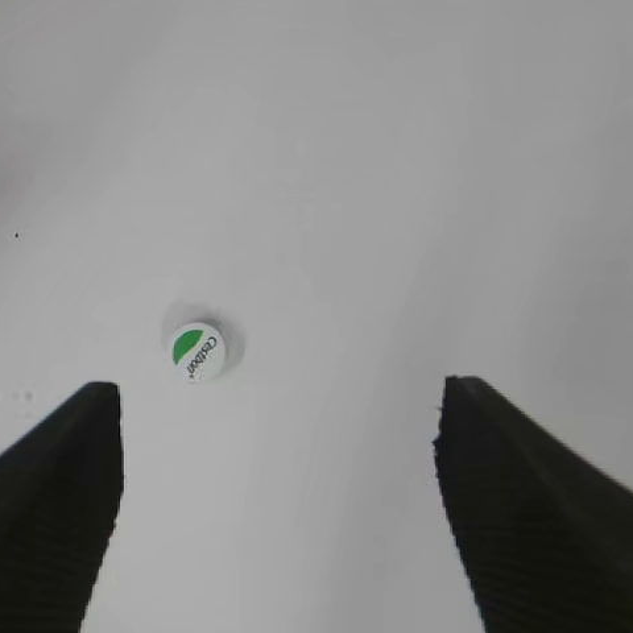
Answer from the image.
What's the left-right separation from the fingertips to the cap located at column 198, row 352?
4.1 cm to the left
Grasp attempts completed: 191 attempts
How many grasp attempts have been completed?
A total of 191 grasp attempts have been completed.
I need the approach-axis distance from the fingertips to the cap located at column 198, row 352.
approx. 18.8 cm
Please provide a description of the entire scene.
A small, round, white object with a green leaf-like shape and dark lettering on its top rests on a plain, light grey surface. Two dark gripper fingers extend into view from the lower left and lower right corners. The rest of the surface is largely empty, apart from a few faint marks and a small dark speck.
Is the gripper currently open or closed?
The gripper is open.
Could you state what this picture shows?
The picture shows a small white round object with a green and dark printed design on a pale grey surface, viewed between two dark gripper fingers.
